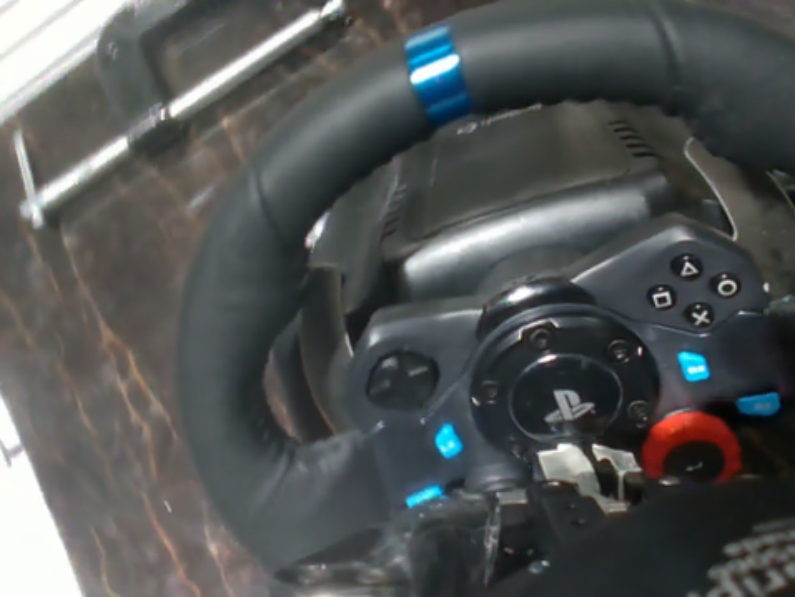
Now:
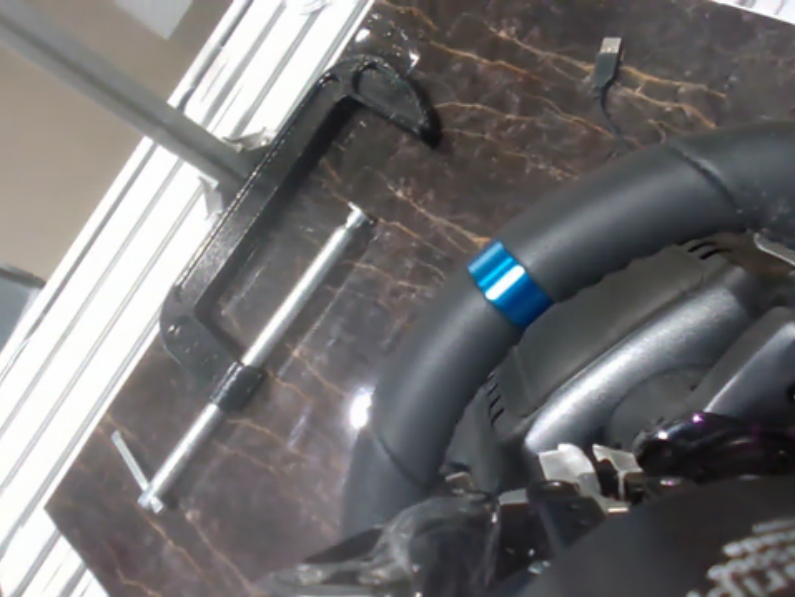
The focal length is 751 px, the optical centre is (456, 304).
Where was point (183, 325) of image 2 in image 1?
[122, 48]
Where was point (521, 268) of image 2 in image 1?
[456, 59]
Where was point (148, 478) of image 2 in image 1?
[37, 188]
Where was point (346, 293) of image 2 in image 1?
[297, 82]
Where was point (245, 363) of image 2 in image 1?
[171, 112]
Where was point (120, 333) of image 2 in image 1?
[54, 36]
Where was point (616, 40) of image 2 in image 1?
out of view
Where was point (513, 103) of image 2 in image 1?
out of view
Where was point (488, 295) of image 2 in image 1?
[413, 76]
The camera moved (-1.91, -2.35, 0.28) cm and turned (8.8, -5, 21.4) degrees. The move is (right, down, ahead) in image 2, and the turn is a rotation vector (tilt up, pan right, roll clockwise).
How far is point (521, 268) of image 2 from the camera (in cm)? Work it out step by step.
In image 1: (456, 59)
Lens distortion: small
Without the rotation = (456, 59) rotated by (-8.8, 5, -21.4) degrees = (454, 183)
Disparity in y = 183 − 268 = -85 px
Pixels from centre = 183 − 304 = -121 px
Depth = (focal length × move down − pixels from centre × move ahead) / disparity = (751 × (-2.35) − (-121) × 0.28) / (-85) = (-1764.85 − (-33.88)) / (-85) = -1730.97 / (-85) = 20.4 cm
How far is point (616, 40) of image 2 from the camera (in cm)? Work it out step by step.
In image 1: out of view, so can't triangulate
Depth ≈ 53.2 cm
